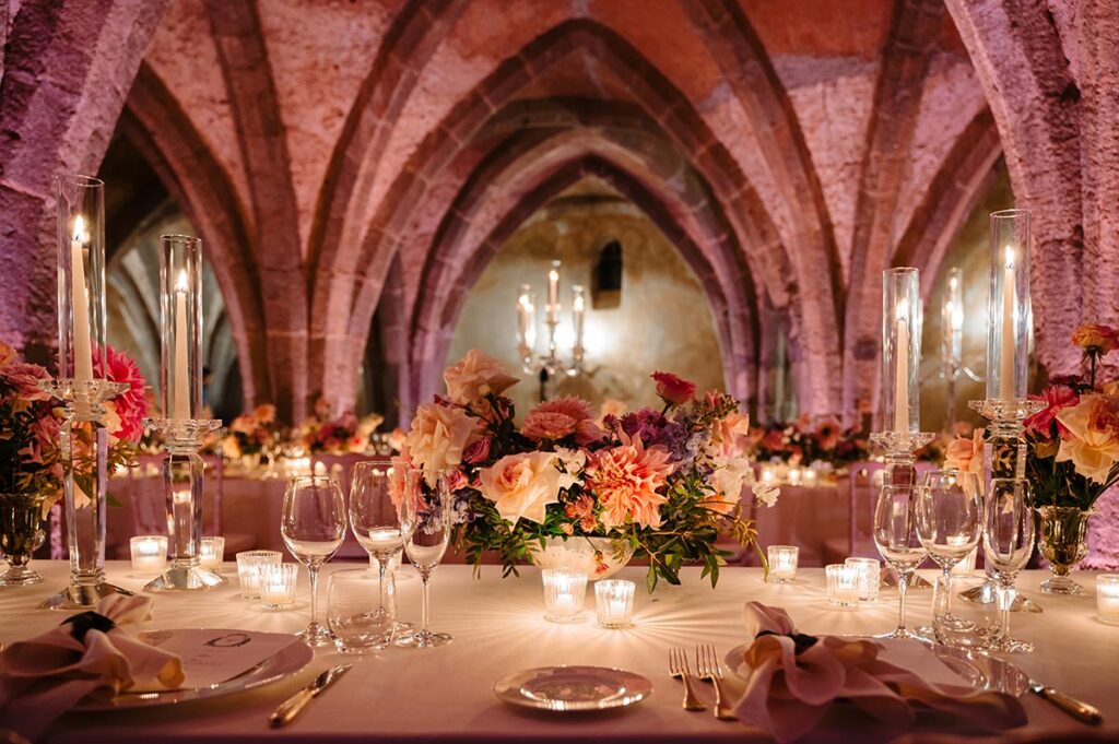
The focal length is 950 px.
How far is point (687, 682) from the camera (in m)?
1.361
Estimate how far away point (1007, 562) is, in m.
1.694
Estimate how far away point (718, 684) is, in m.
1.361
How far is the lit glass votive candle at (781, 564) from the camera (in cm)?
212.1
